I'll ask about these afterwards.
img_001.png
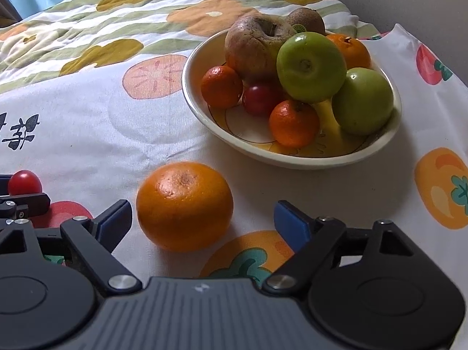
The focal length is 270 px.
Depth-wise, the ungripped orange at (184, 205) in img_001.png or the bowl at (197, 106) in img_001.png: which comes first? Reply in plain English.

It's the ungripped orange.

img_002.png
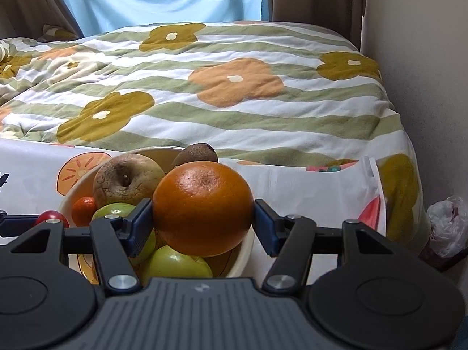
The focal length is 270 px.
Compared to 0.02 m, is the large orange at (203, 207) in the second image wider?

yes

